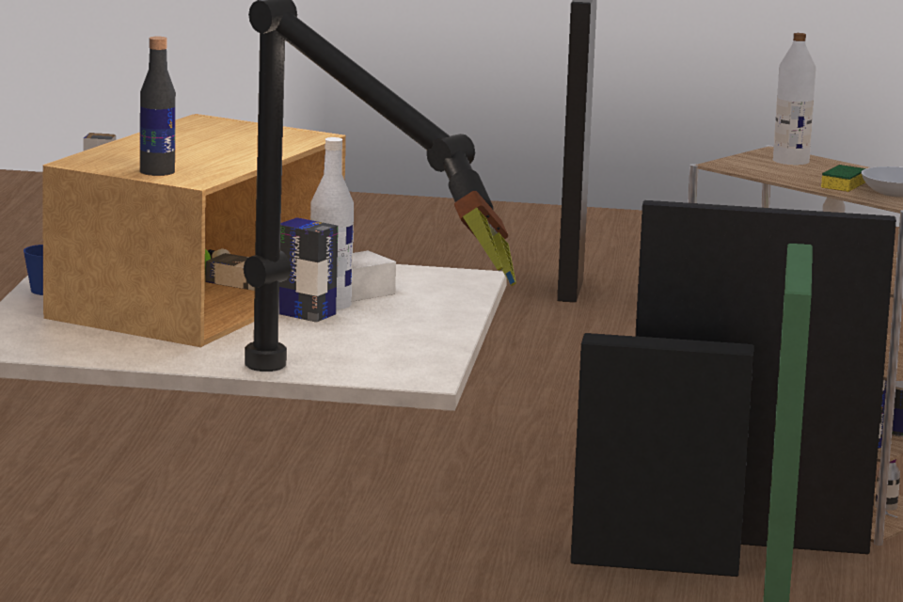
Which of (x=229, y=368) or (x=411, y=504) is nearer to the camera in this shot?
(x=229, y=368)

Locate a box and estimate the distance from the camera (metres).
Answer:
(309, 269), 4.929 metres

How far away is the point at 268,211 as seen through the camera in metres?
4.600

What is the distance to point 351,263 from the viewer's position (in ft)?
16.505

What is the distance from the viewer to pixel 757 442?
6516mm

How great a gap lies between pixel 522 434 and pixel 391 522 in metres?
0.751

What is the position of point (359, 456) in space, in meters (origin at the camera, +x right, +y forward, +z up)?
(-0.230, 7.097, -0.390)

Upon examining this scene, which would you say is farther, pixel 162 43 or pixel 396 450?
pixel 396 450

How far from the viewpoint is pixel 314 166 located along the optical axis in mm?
5175

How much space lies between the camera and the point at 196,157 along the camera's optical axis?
493.6 centimetres

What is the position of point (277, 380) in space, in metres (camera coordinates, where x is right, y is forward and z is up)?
(-0.283, 4.622, -0.130)

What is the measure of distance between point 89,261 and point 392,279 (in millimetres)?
585

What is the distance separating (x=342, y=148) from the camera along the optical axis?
5139mm

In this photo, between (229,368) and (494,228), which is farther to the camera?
(229,368)

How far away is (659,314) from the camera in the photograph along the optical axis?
6463 mm

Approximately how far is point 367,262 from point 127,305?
491mm

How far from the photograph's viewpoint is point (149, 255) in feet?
15.699

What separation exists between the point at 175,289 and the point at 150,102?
0.318 meters
